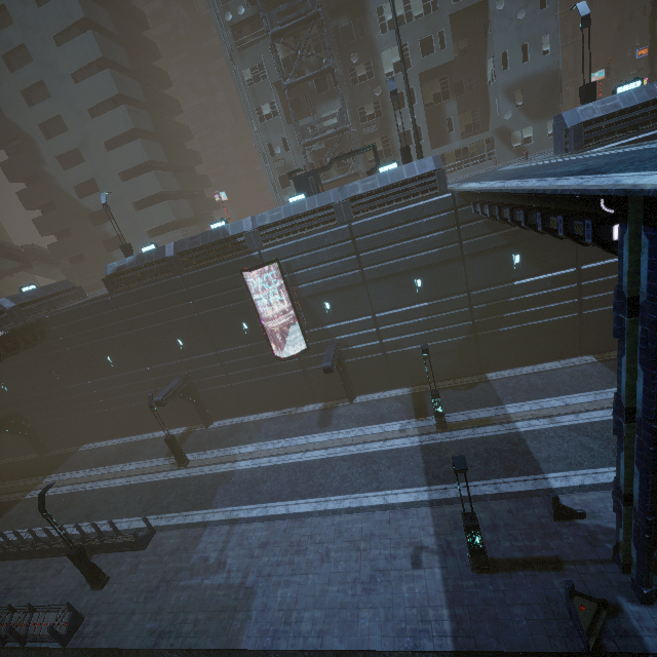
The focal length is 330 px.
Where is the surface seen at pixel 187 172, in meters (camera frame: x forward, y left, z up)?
(42.25, 18.15, 20.00)

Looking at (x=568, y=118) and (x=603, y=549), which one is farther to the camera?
(x=568, y=118)

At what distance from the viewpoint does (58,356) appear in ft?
87.2

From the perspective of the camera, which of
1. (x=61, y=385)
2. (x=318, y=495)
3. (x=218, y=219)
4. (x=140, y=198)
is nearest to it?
(x=318, y=495)

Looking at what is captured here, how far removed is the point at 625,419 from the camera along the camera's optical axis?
8.43 meters

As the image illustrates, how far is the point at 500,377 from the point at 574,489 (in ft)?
28.7

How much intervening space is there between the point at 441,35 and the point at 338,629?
127ft

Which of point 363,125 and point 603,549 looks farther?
point 363,125

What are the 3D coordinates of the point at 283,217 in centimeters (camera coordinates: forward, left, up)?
(2039, 277, 691)

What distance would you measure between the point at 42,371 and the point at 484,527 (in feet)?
111

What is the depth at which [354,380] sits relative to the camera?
23969 millimetres

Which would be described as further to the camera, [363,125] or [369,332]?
[363,125]

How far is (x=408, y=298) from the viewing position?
21.1m

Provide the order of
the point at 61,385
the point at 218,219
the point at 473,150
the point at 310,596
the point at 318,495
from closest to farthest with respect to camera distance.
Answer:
the point at 310,596, the point at 318,495, the point at 61,385, the point at 473,150, the point at 218,219

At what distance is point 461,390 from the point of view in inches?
842

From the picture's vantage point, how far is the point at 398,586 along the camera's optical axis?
12102 mm

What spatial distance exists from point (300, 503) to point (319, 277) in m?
13.0

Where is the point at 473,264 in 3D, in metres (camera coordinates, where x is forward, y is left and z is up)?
(19.73, -8.73, 3.85)

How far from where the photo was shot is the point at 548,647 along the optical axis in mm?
9531

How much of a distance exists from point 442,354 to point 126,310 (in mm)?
22768

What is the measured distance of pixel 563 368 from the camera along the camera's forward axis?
20453 millimetres

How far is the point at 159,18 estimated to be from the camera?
174 feet

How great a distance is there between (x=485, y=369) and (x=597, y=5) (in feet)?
179
